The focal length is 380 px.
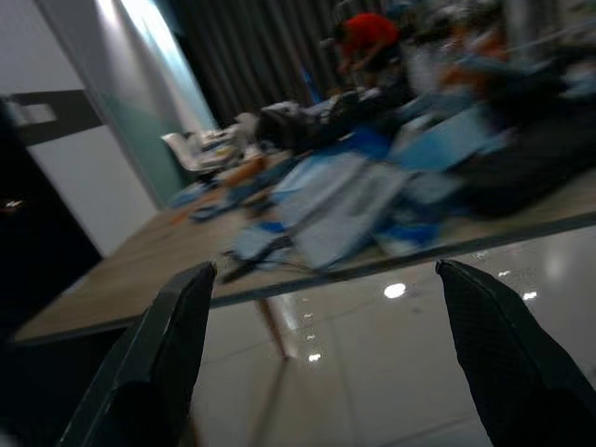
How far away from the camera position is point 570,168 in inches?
16.22

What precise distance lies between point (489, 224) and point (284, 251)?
0.887 feet

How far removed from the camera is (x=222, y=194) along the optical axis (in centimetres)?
102.7

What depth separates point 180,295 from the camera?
0.278 ft

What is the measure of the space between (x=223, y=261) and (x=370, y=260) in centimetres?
27.2

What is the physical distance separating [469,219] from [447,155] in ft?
0.36

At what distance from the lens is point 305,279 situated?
18.11 inches

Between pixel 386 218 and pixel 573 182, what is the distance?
20.5 centimetres

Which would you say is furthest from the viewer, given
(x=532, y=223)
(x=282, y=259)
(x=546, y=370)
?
(x=282, y=259)

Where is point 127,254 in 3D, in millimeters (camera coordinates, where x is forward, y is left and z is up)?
(893, 405, -84)

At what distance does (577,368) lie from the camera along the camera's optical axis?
70mm

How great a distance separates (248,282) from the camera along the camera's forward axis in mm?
508

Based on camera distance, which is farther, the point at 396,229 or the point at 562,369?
the point at 396,229

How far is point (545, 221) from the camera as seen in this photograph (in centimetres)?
37.0

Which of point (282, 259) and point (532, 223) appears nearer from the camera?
point (532, 223)

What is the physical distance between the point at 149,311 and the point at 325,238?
427 mm

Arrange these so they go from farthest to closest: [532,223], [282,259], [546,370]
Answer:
[282,259], [532,223], [546,370]

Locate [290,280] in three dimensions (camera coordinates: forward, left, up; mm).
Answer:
(470, 10, -77)

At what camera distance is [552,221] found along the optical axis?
366 millimetres

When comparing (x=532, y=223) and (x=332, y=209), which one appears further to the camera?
(x=332, y=209)

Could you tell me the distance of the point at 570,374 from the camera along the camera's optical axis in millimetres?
68

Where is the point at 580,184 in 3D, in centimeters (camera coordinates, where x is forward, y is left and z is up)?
(40.2, -30.4, 3.7)

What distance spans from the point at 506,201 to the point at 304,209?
278mm
